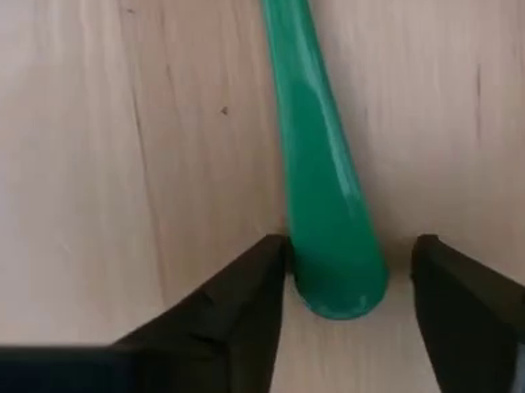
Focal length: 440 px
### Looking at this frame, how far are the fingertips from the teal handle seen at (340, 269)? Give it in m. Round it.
0.01 metres

